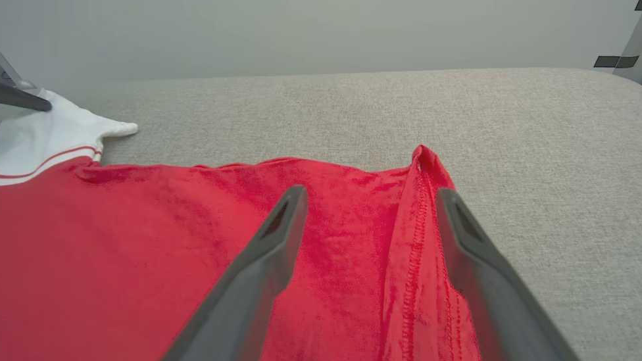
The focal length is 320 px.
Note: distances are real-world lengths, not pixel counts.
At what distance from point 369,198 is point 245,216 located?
80 mm

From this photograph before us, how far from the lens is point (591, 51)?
17.90 inches

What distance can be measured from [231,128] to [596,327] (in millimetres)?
287

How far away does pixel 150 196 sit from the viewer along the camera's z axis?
23.7 centimetres

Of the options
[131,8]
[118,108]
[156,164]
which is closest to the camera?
[156,164]

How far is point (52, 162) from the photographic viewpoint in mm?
266

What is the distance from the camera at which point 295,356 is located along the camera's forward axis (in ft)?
0.51

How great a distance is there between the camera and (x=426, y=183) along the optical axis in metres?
0.21

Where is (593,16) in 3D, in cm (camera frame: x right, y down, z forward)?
(40.4, -24.4, 41.8)

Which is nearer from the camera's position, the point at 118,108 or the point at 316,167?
the point at 316,167

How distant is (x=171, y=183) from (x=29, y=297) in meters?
0.10

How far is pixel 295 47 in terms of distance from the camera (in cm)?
56.4

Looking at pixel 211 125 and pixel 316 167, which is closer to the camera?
pixel 316 167

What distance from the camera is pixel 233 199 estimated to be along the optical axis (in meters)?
0.23

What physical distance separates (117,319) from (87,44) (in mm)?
670

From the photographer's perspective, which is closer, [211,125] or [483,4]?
[211,125]

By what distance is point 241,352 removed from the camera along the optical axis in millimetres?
64

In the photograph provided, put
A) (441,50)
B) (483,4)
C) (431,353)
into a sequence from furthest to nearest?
(441,50), (483,4), (431,353)

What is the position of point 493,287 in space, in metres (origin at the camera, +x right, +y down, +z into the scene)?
(0.038, 0.023, 0.068)

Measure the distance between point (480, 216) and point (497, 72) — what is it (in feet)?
0.75

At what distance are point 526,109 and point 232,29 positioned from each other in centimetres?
48.7

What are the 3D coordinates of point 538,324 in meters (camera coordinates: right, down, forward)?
(0.041, 0.028, 0.058)

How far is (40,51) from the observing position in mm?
688
